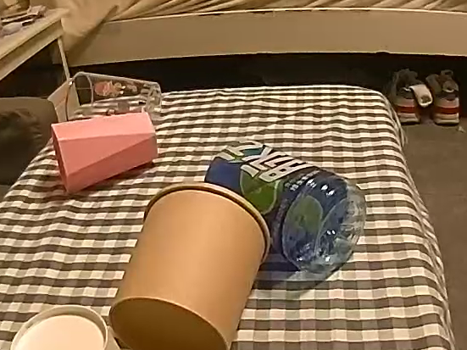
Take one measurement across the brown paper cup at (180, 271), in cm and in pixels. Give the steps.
True span ≈ 7.2 cm
Opposite edges: (132, 253), (247, 297)
Span in pixels = sqrt((247 - 132)^2 + (297 - 253)^2) = 123 px
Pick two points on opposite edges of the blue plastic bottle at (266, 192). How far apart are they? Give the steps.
True span ≈ 12.4 cm
Opposite edges: (211, 162), (356, 243)
Span in pixels = sqrt((356 - 211)^2 + (243 - 162)^2) = 166 px
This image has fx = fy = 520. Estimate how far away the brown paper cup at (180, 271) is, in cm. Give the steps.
Distance = focal length * true span / span in pixels = 520 * 7.2 / 123 = 30.4 cm
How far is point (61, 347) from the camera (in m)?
0.232
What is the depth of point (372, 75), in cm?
166.7
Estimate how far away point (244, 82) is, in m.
1.665
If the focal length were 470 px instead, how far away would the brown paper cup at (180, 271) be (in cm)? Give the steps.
Distance = focal length * true span / span in pixels = 470 * 7.2 / 123 = 27.5 cm
